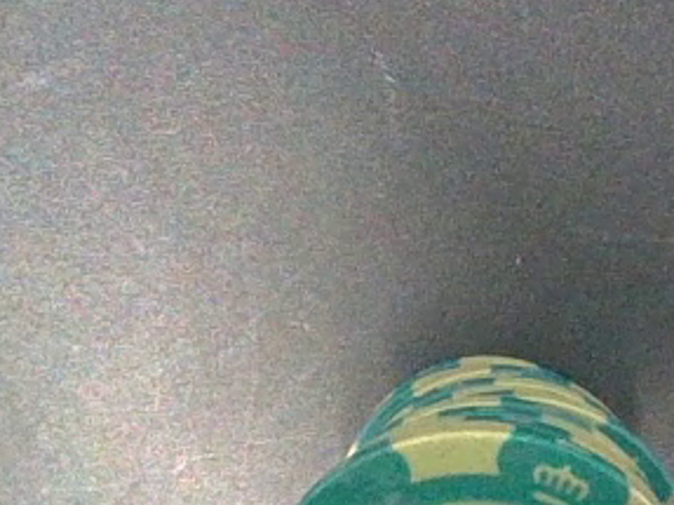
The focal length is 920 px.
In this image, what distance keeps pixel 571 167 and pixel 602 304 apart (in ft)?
0.063

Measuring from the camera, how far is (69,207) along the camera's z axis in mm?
134

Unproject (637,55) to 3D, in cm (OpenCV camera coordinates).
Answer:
(4.0, -2.6, 11.9)

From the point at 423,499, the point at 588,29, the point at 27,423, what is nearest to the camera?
the point at 423,499

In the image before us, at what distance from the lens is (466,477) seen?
0.269ft

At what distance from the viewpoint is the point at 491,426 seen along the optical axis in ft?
0.274

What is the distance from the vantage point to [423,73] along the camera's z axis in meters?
0.124

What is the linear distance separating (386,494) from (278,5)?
0.071 metres

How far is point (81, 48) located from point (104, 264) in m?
0.030

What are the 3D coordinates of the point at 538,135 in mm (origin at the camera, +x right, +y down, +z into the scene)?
(27, -16, 122)

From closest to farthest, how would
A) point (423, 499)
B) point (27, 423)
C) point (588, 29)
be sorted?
1. point (423, 499)
2. point (588, 29)
3. point (27, 423)

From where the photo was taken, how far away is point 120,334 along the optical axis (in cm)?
13.6

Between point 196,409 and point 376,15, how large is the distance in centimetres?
6.1

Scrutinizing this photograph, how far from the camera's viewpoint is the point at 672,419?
0.407 feet

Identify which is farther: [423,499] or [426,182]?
[426,182]

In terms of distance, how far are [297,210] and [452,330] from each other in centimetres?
2.7

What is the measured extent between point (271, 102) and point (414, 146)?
0.067 feet

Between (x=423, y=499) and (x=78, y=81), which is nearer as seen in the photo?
(x=423, y=499)

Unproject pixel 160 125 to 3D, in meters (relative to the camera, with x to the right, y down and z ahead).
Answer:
(-0.024, -0.017, 0.131)

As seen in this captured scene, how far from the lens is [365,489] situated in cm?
8.4

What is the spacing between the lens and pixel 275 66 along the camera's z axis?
5.00 inches

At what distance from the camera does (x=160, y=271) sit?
133mm
